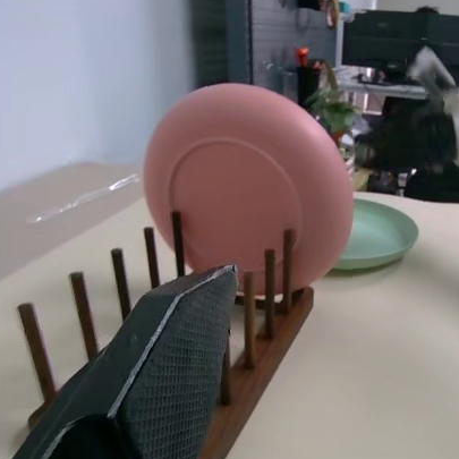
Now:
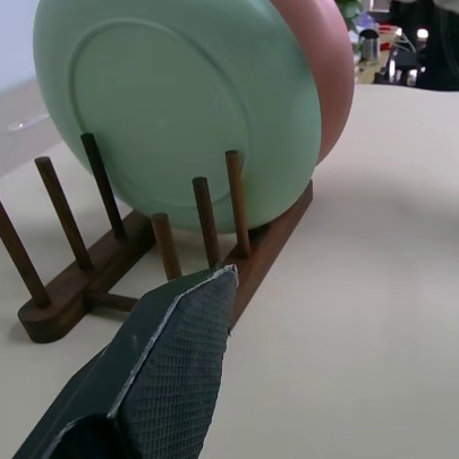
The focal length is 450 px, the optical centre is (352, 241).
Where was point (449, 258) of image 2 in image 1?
[441, 370]
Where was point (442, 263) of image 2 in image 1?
[435, 374]
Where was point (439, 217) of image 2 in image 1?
[431, 326]
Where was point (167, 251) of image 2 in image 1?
hidden
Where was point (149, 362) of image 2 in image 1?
on the gripper
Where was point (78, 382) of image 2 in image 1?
on the gripper
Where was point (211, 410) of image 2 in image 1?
on the gripper
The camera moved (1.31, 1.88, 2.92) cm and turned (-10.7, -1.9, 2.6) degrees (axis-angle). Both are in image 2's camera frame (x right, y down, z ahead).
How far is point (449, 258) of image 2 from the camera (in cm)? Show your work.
Match in image 1: (441, 370)
Lens distortion: small
Without the rotation = (441, 370) rotated by (10.7, 1.9, -2.6) degrees = (457, 279)
Parallax in y = 279 − 258 = 21 px
Pixels from centre = 279 − 241 = 38 px
Depth = (focal length × move down − pixels from centre × move ahead) ÷ parallax = (450 × 1.88 − 38 × 2.92) ÷ 21 = (846 − 110.96) ÷ 21 = 735.04 ÷ 21 = 35.0 cm
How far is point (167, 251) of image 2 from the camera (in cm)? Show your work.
Match in image 1: hidden, so can't triangulate
Depth ≈ 28.3 cm
